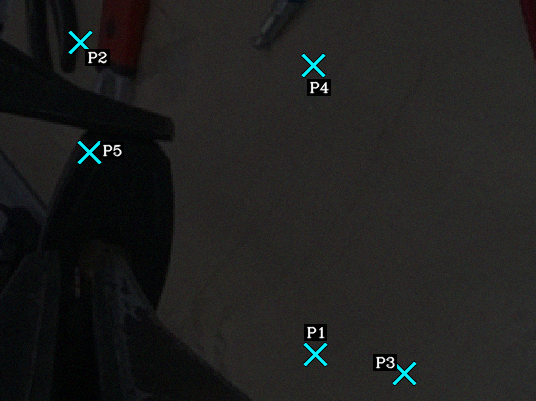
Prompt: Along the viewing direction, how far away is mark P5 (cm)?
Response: 18.0 centimetres

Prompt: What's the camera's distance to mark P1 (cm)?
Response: 40.7 centimetres

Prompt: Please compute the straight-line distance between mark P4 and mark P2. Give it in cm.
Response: 21.8 centimetres

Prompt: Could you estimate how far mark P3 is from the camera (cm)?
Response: 37.3 centimetres

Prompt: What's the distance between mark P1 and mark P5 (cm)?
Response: 24.9 centimetres

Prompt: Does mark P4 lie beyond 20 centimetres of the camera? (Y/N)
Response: Y

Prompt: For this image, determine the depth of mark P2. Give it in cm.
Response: 56.2 centimetres

